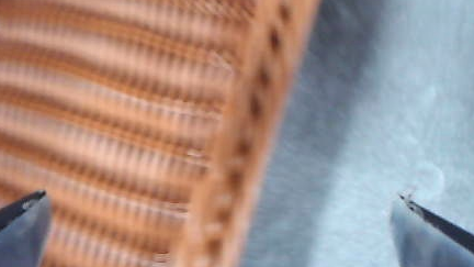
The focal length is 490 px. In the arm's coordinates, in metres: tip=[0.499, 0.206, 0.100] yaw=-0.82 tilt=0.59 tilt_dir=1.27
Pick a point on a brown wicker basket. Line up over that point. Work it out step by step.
Brown wicker basket: pixel (94, 11)
Going straight down, the gripper lands at: (285, 196)
Error right in the image ≈ -0.086 m
Error up in the image ≈ 0.082 m
Image right, in the arm's axes = (cos(yaw), sin(yaw)) = (cos(-0.82), sin(-0.82)) = (0.682, -0.731)
Image up, in the arm's axes = (-sin(yaw), cos(yaw)) = (0.731, 0.682)
Move = error right * image right + error up * image up = -0.086 * (0.682, -0.731) + 0.082 * (0.731, 0.682) = (0.001, 0.119) m
Goal = tip + move = (0.499, 0.206) + (0.001, 0.119) = (0.500, 0.325) m
Length of the move = sqrt(0.001^2 + 0.119^2) = 0.119 m
Lined up before moving (within 0.02 m)? 0.119 >= 0.02, so no
